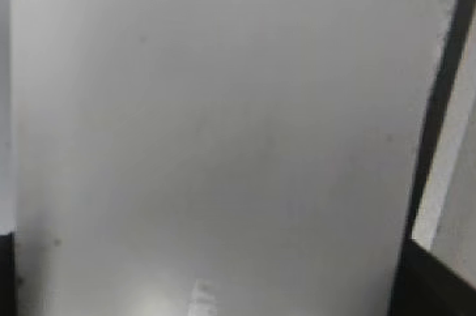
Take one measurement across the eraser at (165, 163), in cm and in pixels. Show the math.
True size ~ 6.0 cm
Edges: (13, 163), (415, 163)
Size in the image = 415 - 13 = 402 px
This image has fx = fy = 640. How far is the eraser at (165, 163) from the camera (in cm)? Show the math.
Depth = focal length * true size / size in the image = 640 * 6.0 / 402 = 9.6 cm
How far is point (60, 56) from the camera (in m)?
0.09
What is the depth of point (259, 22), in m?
0.09
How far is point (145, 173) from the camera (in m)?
0.10
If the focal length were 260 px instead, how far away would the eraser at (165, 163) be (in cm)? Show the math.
Depth = focal length * true size / size in the image = 260 * 6.0 / 402 = 3.9 cm
